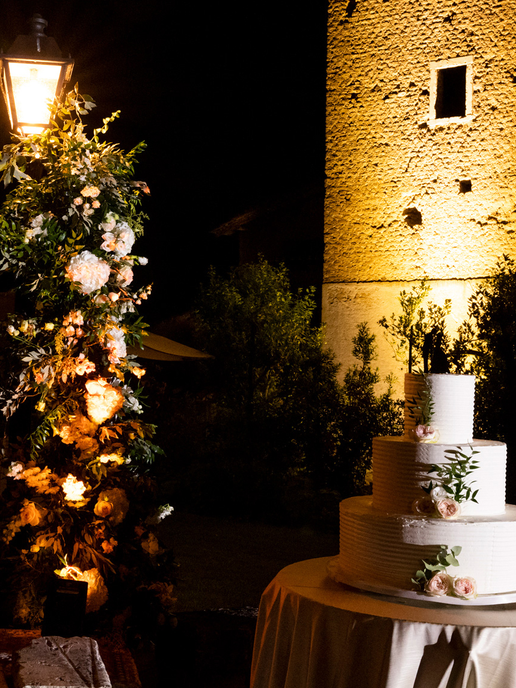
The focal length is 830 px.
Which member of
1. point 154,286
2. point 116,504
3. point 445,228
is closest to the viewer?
point 116,504

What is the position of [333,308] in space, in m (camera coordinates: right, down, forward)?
(1.30, -0.61, 14.39)

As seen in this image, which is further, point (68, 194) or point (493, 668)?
point (68, 194)

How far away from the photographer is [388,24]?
1405 centimetres

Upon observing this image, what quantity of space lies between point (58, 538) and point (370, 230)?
1046cm

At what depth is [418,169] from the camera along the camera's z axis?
13770 millimetres

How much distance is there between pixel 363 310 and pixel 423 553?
10617mm

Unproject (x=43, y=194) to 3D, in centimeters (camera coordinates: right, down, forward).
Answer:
(-126, -88, 489)

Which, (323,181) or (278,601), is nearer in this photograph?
(278,601)

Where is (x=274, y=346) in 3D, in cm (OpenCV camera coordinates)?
(26, 4, 1300)

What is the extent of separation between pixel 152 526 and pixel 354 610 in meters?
1.99

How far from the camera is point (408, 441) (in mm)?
3798

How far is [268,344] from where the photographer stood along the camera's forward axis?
510 inches

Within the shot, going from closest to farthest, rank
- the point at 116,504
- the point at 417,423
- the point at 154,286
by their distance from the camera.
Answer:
the point at 417,423, the point at 116,504, the point at 154,286

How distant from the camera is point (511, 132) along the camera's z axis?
1291cm

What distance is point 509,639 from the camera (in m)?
3.16

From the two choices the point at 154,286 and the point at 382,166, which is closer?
the point at 382,166

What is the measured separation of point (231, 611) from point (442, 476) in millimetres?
2606

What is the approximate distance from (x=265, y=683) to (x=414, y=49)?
476 inches

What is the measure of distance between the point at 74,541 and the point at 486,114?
1074 centimetres

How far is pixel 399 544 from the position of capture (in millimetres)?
3588

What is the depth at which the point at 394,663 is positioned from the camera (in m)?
3.20

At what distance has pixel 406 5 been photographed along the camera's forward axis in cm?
1388
